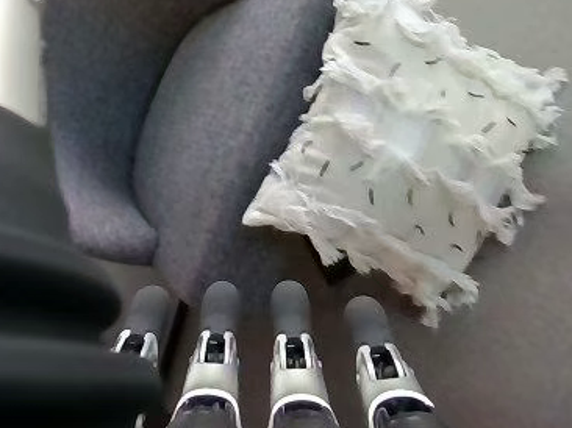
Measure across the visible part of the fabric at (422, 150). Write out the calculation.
Actual size ≈ 38.8 cm
Edge pixels: (309, 88), (530, 209)
Apparent size = √((530 - 309)² + (209 - 88)²) = 252 px
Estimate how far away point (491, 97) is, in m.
0.648
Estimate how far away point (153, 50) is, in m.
1.103
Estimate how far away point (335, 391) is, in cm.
93.8
